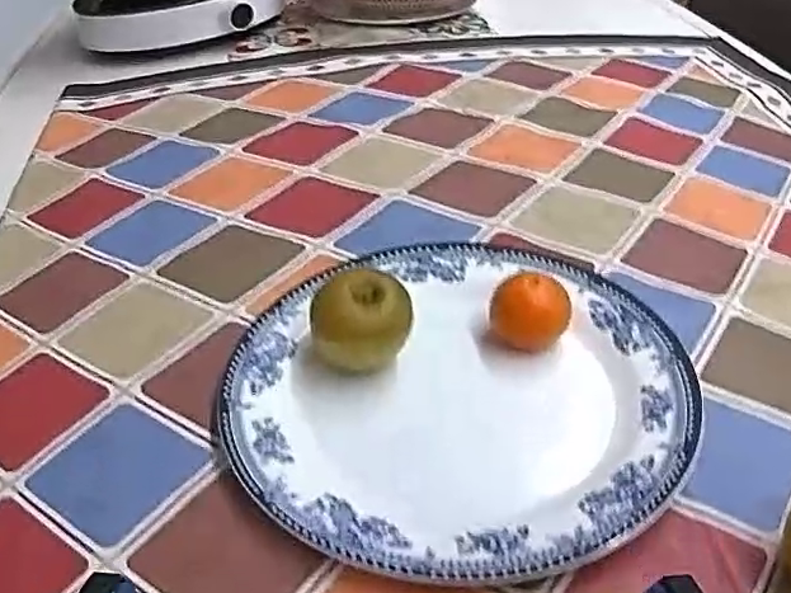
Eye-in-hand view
The blue-and-white plate @ (635, 509) or the green apple, which is larger in reality?
A) the blue-and-white plate
B) the green apple
A
To reach the blue-and-white plate @ (635, 509), which vertical direction in the picture must the small orange @ (528, 310) travel?
A) up
B) down
B
Someone wants to drag the green apple to the small orange @ (528, 310). Do they drag it right or left in the picture?
A) left
B) right
B
In image coordinates, is the blue-and-white plate @ (635, 509) located right or left of the green apple?
A) right
B) left
A
Is a finger opening of 1.9 cm too small for the small orange @ (528, 310)?
A) Yes
B) No
A
In this photo, which way must the green apple travel vertically to reach the blue-and-white plate @ (635, 509): up or down?
A) down
B) up
A
